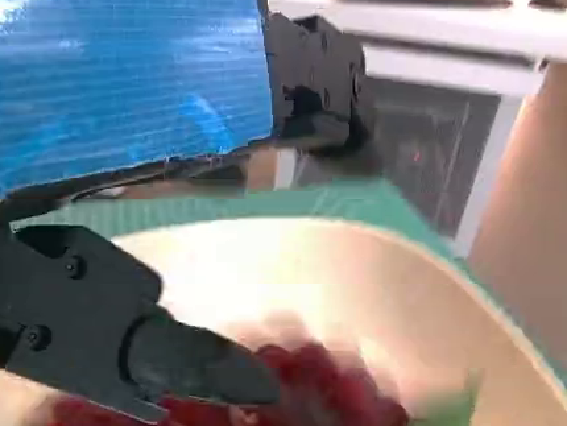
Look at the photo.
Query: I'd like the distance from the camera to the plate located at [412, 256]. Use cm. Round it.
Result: 28 cm.
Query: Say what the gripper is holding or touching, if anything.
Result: Possibly touching the dark red items; unclear from the blur
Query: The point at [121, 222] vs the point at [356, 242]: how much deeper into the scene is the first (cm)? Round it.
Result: 11 cm.
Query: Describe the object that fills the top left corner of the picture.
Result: It is a shiny, bright blue surface, mounted on black gripper parts.
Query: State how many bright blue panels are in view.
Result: There is one bright blue panel.
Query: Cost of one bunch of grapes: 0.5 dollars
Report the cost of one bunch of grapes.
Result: One bunch of grapes costs 0.5 dollars.
